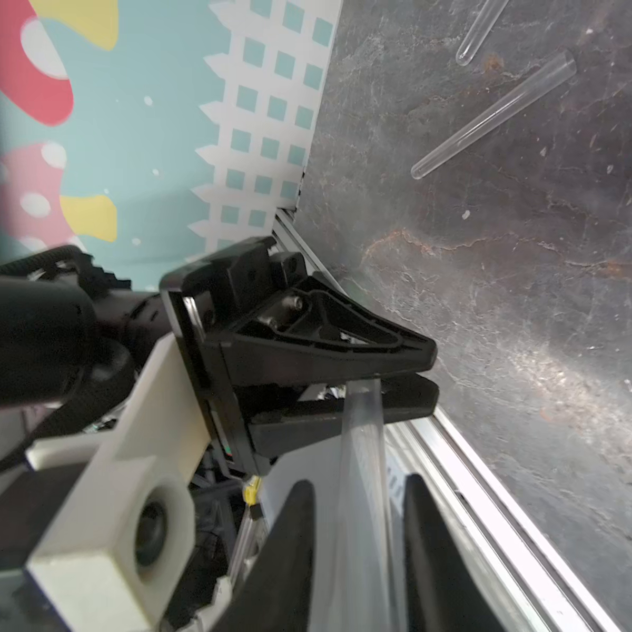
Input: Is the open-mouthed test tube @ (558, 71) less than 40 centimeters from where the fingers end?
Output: yes
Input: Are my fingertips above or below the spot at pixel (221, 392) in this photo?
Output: below
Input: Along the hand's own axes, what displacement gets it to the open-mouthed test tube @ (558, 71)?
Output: right by 13.7 centimeters / up by 11.4 centimeters / forward by 22.3 centimeters
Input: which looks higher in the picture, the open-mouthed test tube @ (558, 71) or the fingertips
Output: the open-mouthed test tube @ (558, 71)
